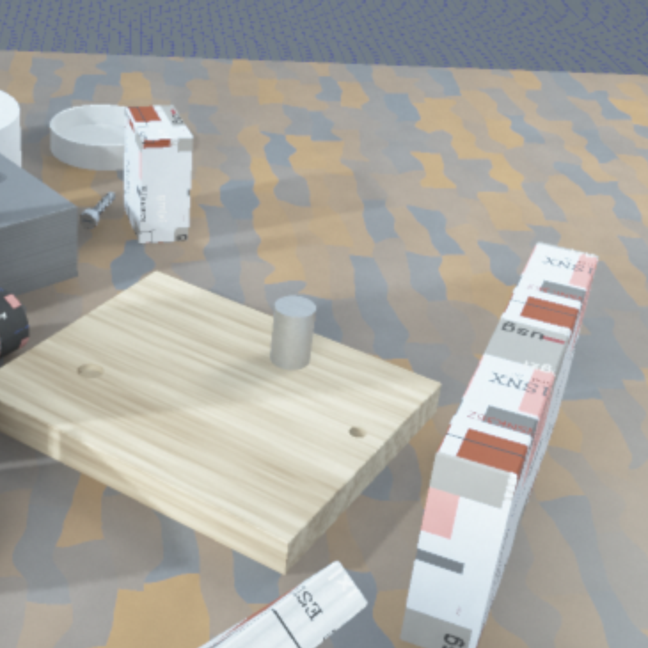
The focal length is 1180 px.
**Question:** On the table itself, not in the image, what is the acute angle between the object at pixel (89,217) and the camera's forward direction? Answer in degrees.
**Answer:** 10

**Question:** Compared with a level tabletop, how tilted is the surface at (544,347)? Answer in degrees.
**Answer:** 0

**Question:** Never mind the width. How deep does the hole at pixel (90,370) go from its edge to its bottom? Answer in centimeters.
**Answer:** 0.4

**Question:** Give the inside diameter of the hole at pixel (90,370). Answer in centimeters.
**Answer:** 1.3

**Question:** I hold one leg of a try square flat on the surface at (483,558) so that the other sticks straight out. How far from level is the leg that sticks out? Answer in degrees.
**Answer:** 0

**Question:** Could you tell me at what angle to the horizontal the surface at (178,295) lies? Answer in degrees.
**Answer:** 0

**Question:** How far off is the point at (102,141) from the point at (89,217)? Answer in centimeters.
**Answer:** 12.7

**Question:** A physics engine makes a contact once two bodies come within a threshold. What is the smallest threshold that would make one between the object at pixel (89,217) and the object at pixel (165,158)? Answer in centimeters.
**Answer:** 0.7

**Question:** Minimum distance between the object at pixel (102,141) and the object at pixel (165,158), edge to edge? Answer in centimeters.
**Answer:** 5.8

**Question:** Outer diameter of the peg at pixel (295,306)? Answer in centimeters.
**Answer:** 2.0

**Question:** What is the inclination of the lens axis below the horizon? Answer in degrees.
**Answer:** 31

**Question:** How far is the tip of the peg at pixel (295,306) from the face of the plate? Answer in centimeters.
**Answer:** 3.0

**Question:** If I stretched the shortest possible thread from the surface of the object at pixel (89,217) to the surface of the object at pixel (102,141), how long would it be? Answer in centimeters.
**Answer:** 4.9

